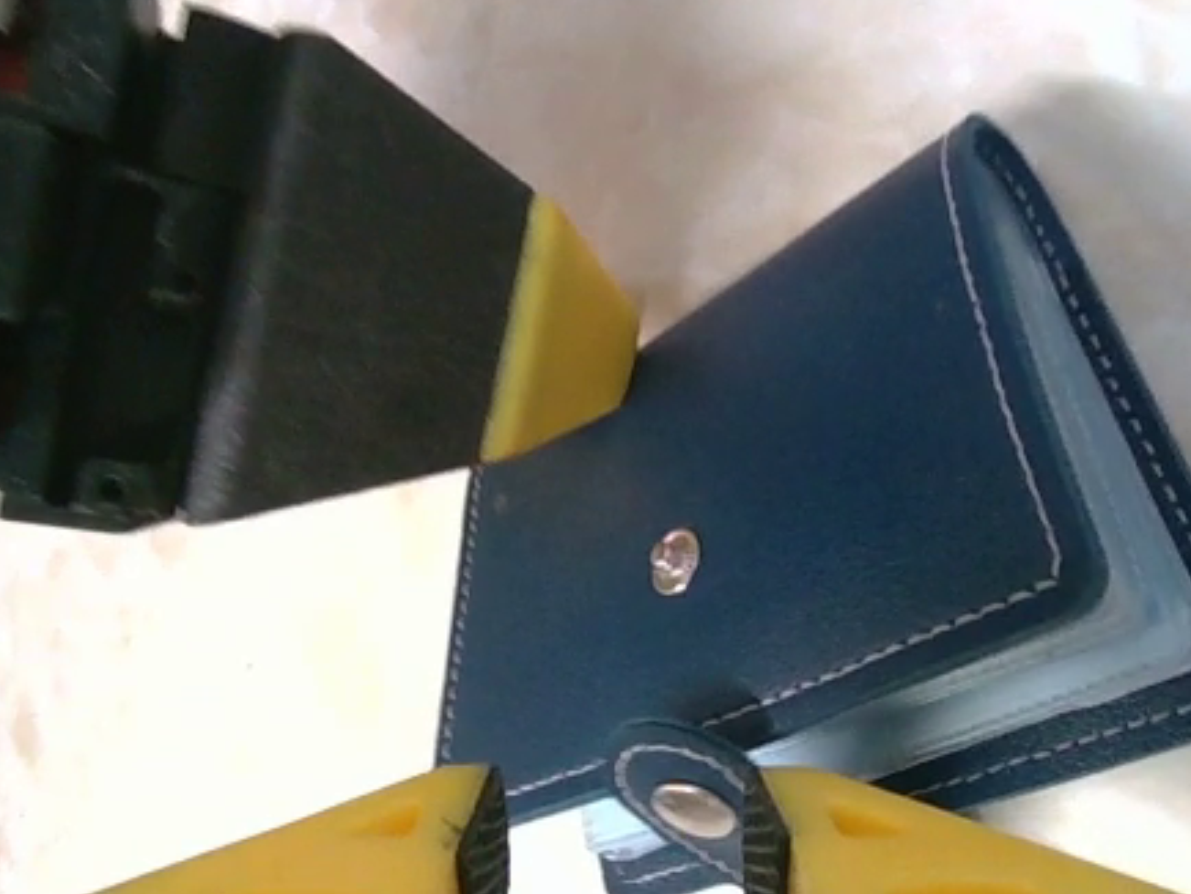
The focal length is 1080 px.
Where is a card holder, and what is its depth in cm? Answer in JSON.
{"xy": [964, 593], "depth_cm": 10.8}
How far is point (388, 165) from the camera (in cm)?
13.0
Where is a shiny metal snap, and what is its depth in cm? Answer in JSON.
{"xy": [690, 810], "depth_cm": 12.6}
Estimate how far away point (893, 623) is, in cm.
11.3
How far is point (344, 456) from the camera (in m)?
0.132
